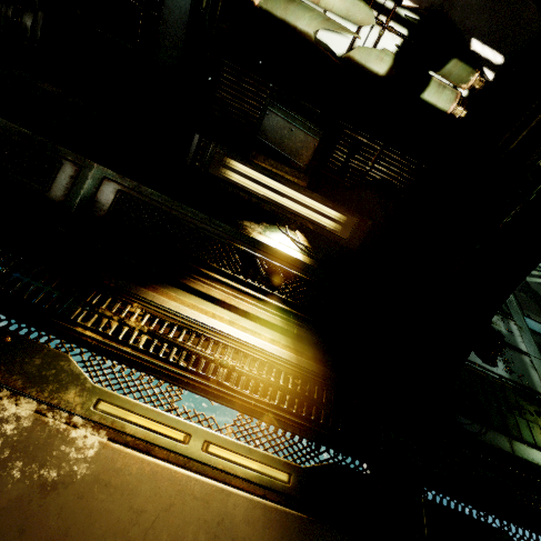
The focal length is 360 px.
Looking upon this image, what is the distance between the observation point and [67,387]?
226cm

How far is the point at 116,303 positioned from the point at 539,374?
17.0 feet

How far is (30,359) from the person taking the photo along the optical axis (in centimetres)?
230

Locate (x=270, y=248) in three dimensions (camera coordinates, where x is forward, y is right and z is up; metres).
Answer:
(3.50, 0.00, 0.20)

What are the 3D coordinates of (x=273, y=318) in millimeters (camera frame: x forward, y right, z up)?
(3446, 31, -481)

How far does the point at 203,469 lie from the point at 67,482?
0.78 m

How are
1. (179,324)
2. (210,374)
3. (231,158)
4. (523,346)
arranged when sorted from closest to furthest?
(210,374), (179,324), (231,158), (523,346)

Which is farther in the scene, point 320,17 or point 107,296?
point 320,17

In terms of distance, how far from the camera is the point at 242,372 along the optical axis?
9.37ft

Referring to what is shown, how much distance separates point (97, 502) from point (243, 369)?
1.31 meters

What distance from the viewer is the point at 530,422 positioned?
12.5 feet

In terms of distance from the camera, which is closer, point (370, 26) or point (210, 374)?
point (210, 374)

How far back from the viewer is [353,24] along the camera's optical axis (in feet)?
13.2

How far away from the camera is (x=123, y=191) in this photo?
11.1 feet

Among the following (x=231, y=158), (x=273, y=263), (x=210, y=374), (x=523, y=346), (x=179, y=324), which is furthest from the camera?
(x=523, y=346)

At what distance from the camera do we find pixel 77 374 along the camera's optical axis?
2.34 meters

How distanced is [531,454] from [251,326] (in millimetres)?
3151

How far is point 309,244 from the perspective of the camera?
3.71m

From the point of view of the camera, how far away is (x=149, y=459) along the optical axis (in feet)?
7.15

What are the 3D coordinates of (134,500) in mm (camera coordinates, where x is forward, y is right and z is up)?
(1999, -788, -1343)

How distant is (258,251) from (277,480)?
1.98 meters

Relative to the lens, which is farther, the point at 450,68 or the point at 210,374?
the point at 450,68

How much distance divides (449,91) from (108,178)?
12.2ft
